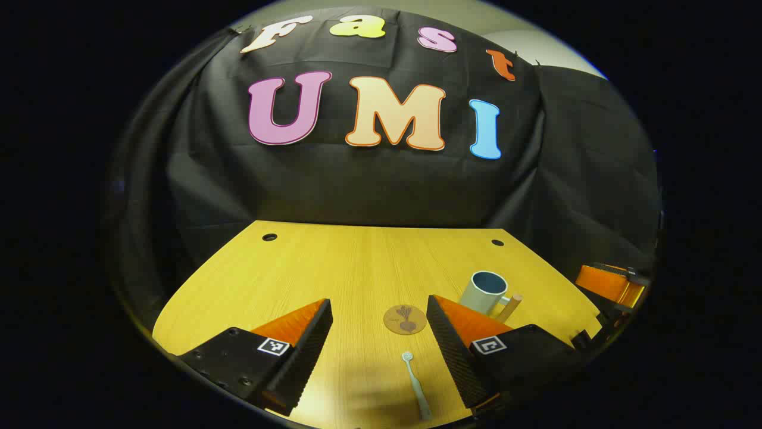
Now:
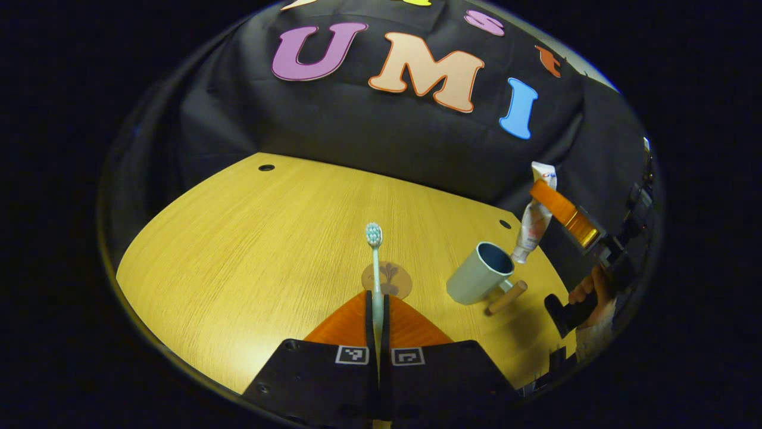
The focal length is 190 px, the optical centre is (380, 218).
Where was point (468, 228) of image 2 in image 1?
[464, 259]
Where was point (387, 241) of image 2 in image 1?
[397, 288]
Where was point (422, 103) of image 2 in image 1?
[398, 151]
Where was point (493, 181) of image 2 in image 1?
[477, 206]
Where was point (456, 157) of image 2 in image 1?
[438, 194]
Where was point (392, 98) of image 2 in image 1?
[370, 152]
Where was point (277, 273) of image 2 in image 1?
hidden
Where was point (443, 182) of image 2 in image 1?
[432, 219]
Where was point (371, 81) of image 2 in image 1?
[348, 138]
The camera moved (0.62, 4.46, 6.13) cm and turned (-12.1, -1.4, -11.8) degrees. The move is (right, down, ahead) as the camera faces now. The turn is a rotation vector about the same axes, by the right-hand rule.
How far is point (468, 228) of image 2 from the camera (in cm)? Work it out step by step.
In image 1: (464, 259)
Lens distortion: too large to triangulate
Estimated depth: about 49.2 cm
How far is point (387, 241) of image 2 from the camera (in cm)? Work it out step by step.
In image 1: (397, 288)
Lens distortion: too large to triangulate
Estimated depth: about 36.3 cm
